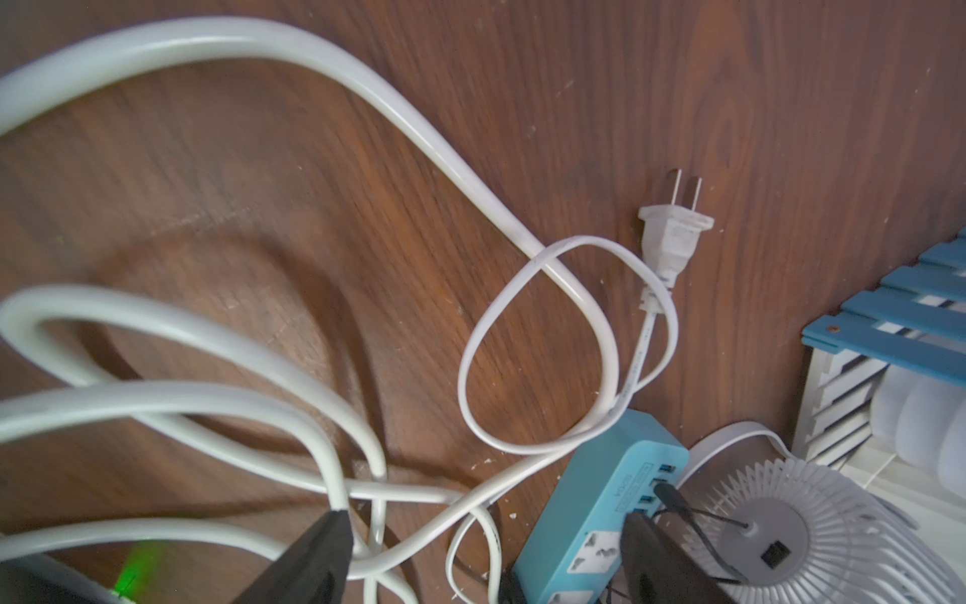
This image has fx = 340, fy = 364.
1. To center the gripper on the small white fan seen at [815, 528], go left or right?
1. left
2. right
2. right
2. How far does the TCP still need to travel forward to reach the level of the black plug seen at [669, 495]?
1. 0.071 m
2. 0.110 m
1. 0.071 m
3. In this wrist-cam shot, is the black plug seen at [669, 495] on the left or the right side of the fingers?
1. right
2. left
1. right
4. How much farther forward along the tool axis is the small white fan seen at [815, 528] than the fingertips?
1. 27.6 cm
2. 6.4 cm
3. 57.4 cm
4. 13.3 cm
2. 6.4 cm
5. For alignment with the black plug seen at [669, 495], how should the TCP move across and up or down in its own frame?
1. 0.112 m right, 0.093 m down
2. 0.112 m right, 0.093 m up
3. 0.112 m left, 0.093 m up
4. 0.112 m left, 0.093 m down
1. 0.112 m right, 0.093 m down
